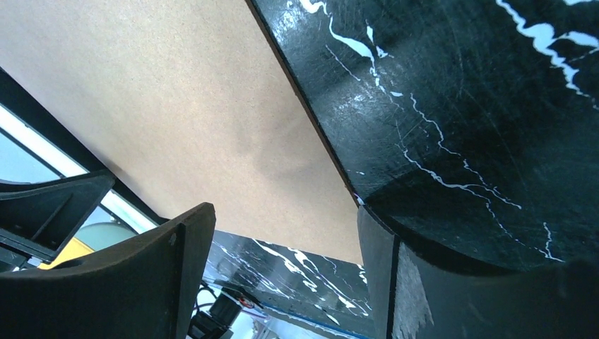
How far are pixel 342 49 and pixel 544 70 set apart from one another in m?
0.05

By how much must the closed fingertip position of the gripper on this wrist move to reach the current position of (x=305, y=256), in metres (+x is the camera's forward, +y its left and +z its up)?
(0.103, -0.012, -0.052)

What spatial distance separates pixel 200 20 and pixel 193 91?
0.04 meters

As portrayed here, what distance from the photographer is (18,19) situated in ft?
0.62

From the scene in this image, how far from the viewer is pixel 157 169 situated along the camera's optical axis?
271 millimetres

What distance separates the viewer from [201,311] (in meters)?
0.66

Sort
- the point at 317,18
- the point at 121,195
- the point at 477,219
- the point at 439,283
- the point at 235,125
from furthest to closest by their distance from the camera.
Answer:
the point at 121,195
the point at 235,125
the point at 477,219
the point at 317,18
the point at 439,283

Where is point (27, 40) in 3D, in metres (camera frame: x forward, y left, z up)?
(0.205, 0.184, 0.089)

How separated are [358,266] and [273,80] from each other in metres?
0.14

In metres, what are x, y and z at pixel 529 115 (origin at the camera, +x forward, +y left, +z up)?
(0.078, -0.059, 0.015)

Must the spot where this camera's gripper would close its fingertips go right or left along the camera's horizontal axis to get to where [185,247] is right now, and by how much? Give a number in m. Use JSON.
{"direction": "left", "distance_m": 0.033}

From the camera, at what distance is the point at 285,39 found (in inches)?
3.93

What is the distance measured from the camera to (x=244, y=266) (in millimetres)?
413

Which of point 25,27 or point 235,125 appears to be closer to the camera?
point 235,125

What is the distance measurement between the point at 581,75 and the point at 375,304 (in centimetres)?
9.2

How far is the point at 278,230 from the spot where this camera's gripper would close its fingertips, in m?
0.09

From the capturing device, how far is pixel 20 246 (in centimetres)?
25.8

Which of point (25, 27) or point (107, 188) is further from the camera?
point (107, 188)

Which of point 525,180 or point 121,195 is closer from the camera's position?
point 525,180

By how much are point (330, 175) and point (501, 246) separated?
7.5 centimetres

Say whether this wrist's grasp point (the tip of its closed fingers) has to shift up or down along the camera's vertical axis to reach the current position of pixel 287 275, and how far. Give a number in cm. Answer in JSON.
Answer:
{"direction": "down", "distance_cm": 9.2}

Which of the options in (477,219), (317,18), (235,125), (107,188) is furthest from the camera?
(107,188)

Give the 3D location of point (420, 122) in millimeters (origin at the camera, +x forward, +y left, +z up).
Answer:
(97, -38, 16)

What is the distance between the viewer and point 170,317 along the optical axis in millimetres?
98

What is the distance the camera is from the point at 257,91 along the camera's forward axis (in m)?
0.12

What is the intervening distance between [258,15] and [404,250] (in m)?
0.09

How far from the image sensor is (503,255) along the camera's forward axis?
0.12m
